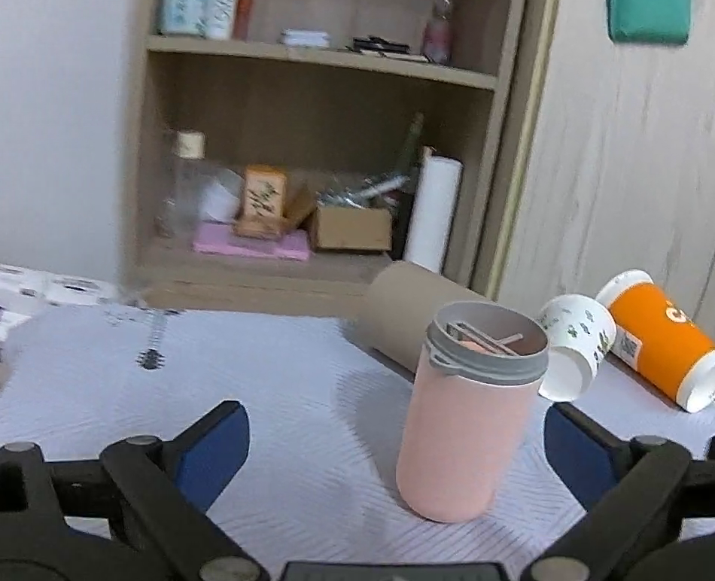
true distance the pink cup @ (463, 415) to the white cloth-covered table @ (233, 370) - 20.4 centimeters
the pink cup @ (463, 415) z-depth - 25.4 centimeters
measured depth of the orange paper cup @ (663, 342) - 44.3 centimeters
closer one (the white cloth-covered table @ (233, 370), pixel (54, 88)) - the white cloth-covered table @ (233, 370)
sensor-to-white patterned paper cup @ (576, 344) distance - 40.8 centimeters
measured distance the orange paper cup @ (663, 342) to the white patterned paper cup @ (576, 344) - 10.7 centimeters
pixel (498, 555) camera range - 27.2 centimeters
